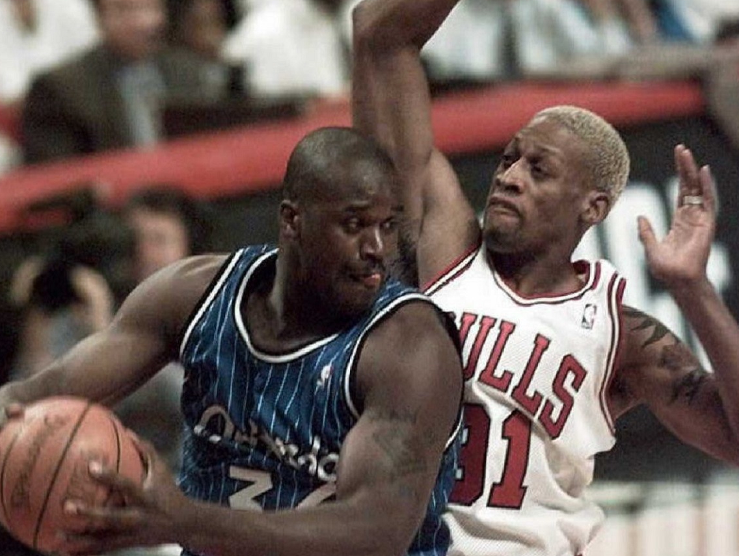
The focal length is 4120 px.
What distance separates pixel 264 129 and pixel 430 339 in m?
10.5

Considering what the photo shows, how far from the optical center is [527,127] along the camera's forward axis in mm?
10485

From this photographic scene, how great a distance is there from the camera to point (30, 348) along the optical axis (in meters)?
17.1

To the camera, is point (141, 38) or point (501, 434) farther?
point (141, 38)

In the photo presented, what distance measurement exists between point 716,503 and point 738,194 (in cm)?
251

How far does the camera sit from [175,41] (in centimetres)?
2197

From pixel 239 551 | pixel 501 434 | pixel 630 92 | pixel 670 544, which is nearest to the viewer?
pixel 239 551

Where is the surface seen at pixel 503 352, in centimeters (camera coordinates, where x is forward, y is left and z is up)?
(1025, -33, -18)

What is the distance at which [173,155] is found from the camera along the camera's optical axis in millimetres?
18719

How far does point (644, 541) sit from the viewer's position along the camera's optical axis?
17.8 m

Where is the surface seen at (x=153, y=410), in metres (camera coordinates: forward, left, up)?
(16.73, 0.88, -0.54)

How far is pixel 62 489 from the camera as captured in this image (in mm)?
8616

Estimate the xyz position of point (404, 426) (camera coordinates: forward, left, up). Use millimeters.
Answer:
(9007, -76, -325)

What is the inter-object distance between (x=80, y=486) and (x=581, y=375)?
7.07ft

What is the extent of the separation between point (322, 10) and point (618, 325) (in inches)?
480

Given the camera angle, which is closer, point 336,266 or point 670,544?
point 336,266

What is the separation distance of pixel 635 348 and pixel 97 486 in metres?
2.55

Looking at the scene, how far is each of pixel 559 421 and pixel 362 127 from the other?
959 mm

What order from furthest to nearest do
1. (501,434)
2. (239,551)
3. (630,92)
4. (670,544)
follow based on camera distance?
(630,92), (670,544), (501,434), (239,551)

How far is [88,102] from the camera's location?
19985 millimetres

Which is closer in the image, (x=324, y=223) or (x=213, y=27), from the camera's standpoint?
(x=324, y=223)

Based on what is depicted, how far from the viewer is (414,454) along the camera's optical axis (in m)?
8.98

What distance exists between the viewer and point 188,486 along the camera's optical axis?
9.98 m
